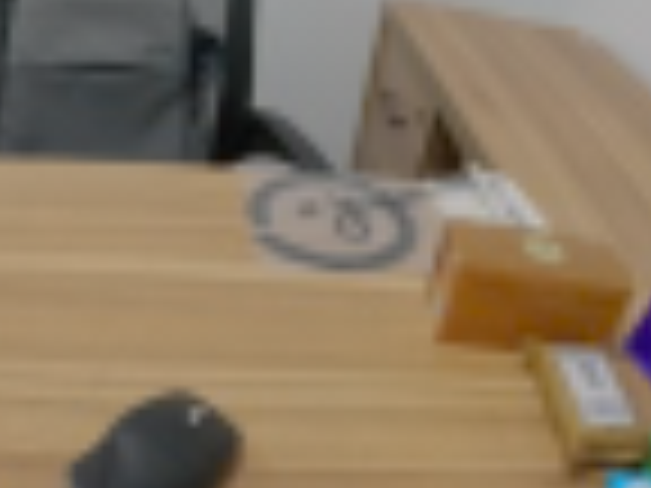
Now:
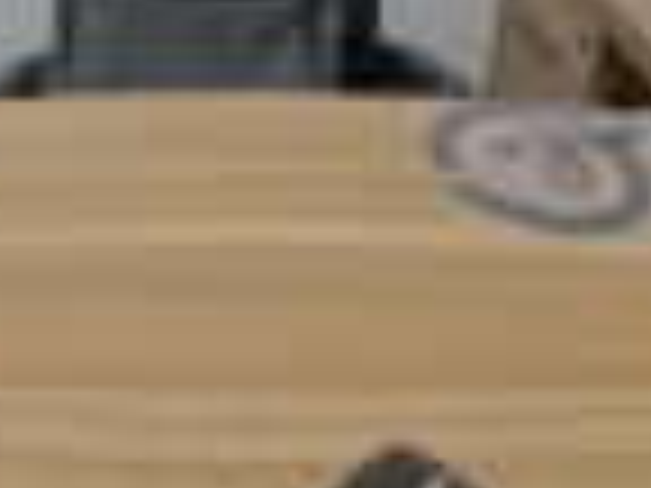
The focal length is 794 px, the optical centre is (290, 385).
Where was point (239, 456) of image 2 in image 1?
[91, 399]
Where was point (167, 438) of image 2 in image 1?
[48, 388]
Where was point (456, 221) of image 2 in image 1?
[257, 261]
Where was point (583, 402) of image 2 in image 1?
[319, 378]
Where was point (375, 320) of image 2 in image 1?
[187, 324]
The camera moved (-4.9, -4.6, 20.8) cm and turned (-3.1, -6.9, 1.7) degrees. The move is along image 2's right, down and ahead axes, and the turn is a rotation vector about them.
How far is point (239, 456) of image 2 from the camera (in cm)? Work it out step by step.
Match in image 1: (91, 399)
Lens distortion: small
Corrected for the turn = (91, 399) rotated by (3.1, 6.9, -1.7) degrees = (190, 361)
Shift in y = 361 - 456 = -95 px
Pixels from centre = 361 - 385 = -24 px
Depth = (focal length × move down - pixels from centre × move ahead) / shift = (794 × (-4.6) - (-24) × 20.8) / (-95) = (-3652.4 - (-499.2)) / (-95) = -3153.2 / (-95) = 33.2 cm
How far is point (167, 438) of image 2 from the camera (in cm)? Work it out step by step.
Match in image 1: (48, 388)
Lens distortion: too large to triangulate
Estimated depth ≈ 33.5 cm
